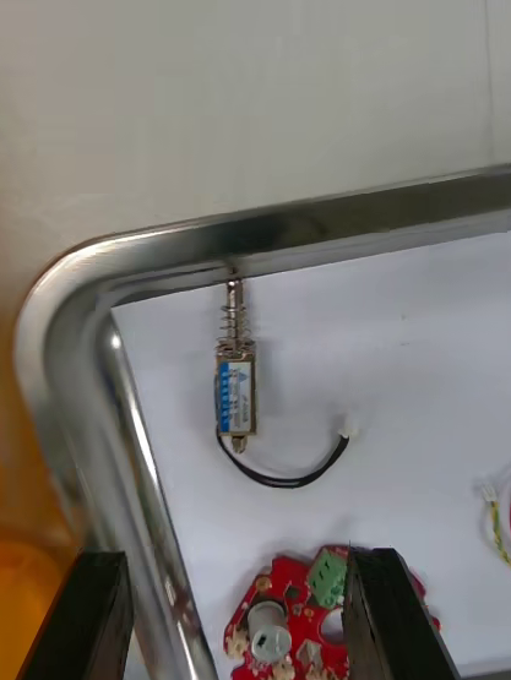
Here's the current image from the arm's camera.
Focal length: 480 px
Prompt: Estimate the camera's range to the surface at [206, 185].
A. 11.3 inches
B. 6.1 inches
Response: B

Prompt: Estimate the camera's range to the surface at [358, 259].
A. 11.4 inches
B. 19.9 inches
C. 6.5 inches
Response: C

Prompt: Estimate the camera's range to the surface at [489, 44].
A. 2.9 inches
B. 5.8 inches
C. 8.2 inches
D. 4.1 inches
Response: B

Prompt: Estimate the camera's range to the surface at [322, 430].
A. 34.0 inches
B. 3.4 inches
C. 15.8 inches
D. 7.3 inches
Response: D

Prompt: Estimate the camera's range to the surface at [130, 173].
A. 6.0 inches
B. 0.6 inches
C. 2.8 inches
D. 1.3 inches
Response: A

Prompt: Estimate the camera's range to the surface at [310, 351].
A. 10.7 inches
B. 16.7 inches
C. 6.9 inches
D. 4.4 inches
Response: C

